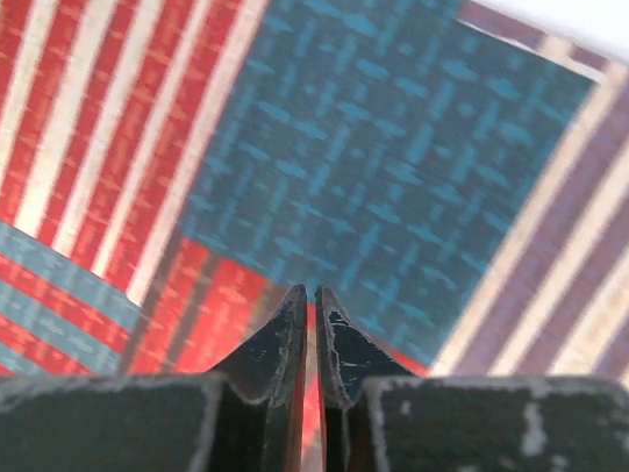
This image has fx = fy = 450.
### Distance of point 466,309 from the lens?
16.5 cm.

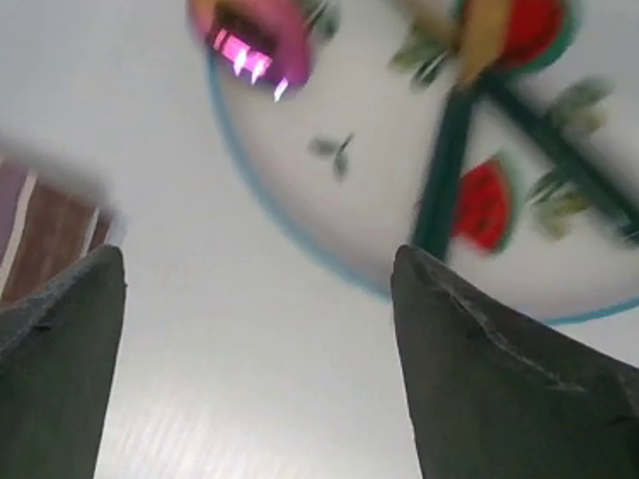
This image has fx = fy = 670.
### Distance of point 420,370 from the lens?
12.8 cm.

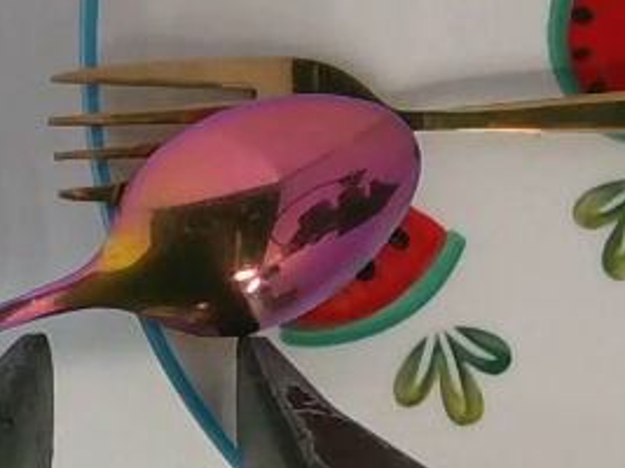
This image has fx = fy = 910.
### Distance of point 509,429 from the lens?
17.4 cm.

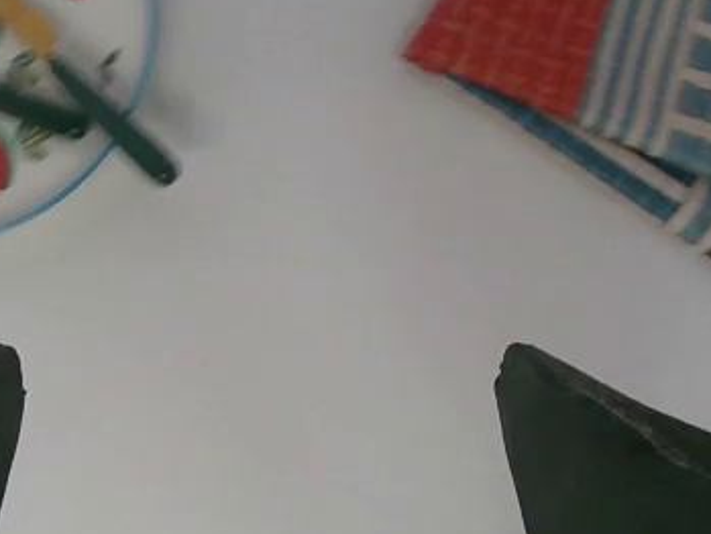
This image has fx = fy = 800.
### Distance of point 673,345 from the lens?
36.6 cm.

